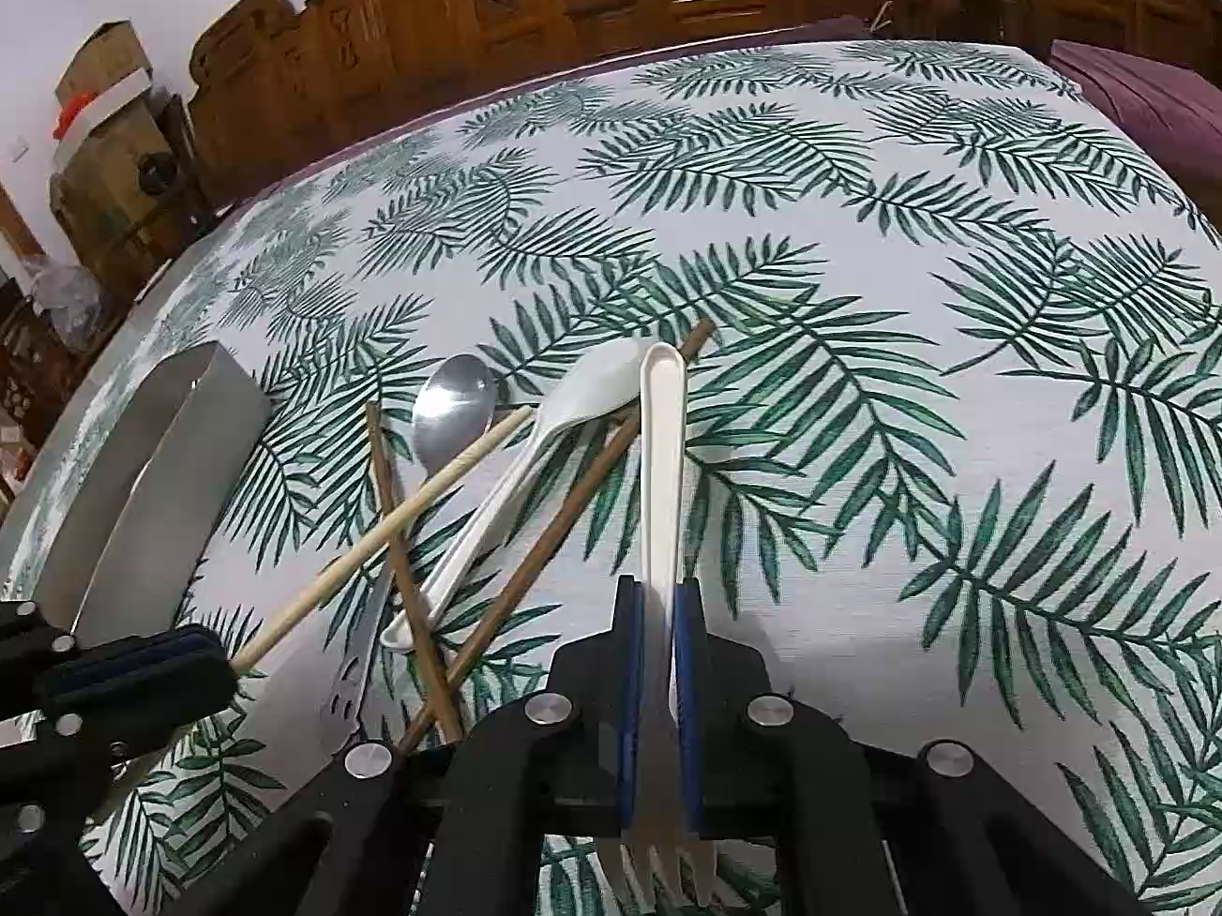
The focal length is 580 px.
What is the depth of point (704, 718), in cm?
7.9
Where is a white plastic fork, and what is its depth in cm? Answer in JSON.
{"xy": [657, 839], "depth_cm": 9.4}
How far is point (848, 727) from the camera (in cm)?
13.0
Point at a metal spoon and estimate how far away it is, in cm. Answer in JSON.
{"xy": [454, 403], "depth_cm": 21.3}
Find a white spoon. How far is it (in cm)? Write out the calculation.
Location: (600, 382)
Endpoints: (425, 585), (642, 338)
Apparent span = √((642 - 425)² + (585 - 338)²) = 329 px
Real span ≈ 12.0 cm
Depth = focal length · real span / apparent span = 580 · 12.0 / 329 = 21.2 cm
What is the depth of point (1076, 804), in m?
0.10
